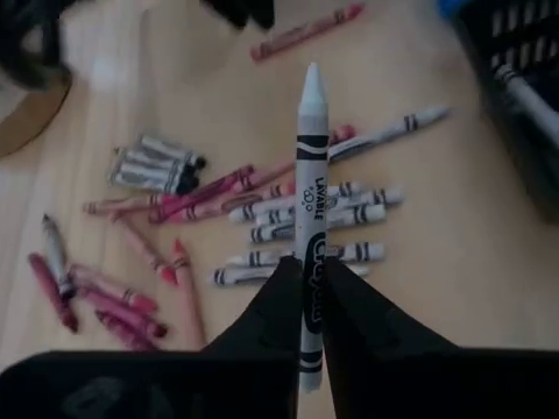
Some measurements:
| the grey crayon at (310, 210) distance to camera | 4 inches |
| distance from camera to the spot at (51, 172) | 14 inches |
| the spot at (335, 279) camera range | 4 inches |
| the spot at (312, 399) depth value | 7 inches |
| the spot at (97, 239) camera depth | 11 inches |
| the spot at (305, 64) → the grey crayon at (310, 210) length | 8 inches |
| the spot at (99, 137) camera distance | 13 inches |
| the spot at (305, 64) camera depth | 11 inches |
